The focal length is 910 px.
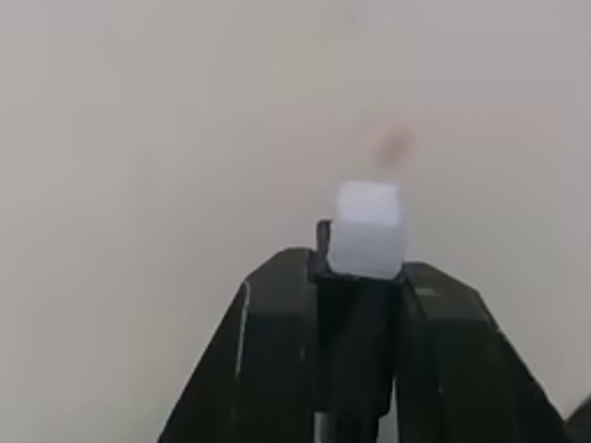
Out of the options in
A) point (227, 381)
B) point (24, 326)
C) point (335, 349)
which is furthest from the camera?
point (24, 326)

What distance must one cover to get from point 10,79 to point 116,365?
0.061 m

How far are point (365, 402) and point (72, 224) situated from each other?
7.6cm

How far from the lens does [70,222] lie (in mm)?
181

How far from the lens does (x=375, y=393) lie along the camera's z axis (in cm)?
13.3

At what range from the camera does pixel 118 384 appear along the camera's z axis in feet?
0.604

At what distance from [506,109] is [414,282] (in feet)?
0.305

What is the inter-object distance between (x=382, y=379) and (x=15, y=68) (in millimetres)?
96

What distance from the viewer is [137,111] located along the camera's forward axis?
0.183m

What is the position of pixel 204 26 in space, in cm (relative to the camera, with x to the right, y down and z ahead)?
(-1.9, -4.0, 18.7)

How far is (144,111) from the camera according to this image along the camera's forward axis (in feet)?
0.603

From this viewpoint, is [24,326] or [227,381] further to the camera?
[24,326]

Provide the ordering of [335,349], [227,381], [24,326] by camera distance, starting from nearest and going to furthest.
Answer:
[227,381]
[335,349]
[24,326]

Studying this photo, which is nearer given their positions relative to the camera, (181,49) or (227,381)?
(227,381)

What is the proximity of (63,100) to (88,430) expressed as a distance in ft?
0.218

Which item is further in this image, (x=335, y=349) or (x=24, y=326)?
(x=24, y=326)

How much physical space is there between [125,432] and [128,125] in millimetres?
62

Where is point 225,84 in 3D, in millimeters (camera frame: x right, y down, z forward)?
(-15, -28, 188)

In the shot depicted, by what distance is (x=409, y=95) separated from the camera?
0.199 metres

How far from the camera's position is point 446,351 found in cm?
10.4

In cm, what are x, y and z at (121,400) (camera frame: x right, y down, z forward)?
(-3.5, 3.6, 18.4)

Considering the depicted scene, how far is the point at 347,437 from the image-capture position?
0.451 feet

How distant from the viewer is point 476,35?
20.3 cm
